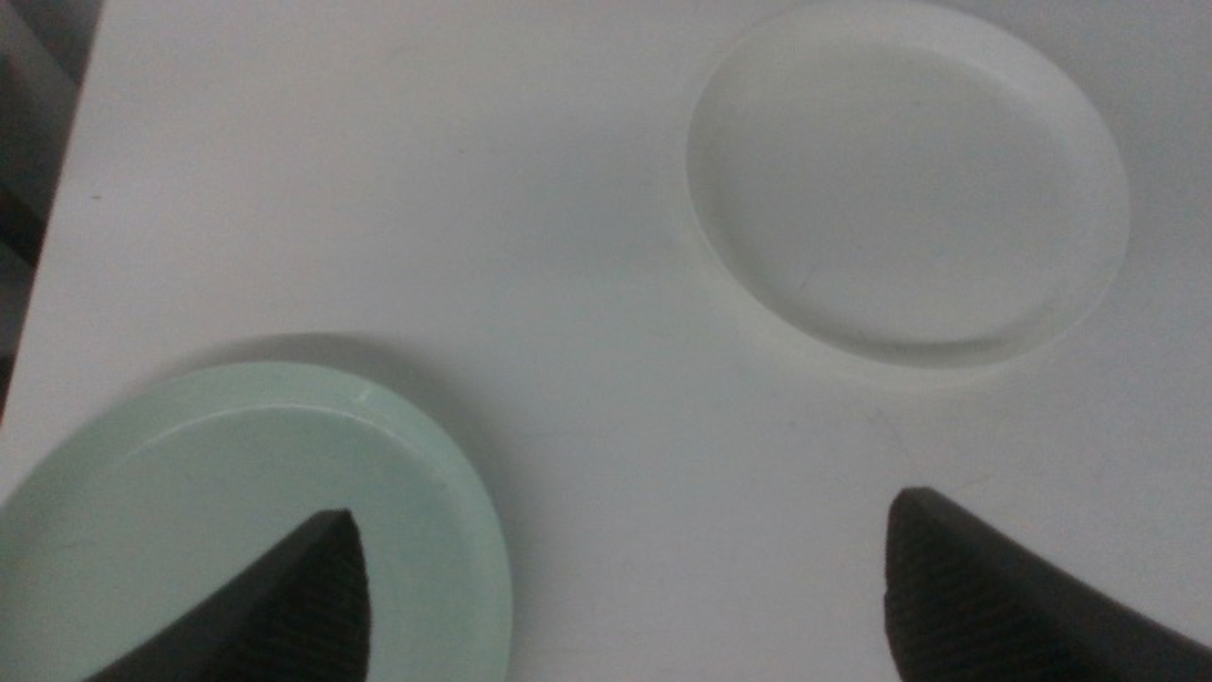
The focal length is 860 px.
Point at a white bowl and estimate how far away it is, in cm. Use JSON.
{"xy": [909, 180], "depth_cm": 38.2}
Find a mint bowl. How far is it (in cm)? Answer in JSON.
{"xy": [228, 512], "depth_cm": 31.6}
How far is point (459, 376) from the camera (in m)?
0.34
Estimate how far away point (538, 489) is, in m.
0.33
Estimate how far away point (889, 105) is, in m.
0.40
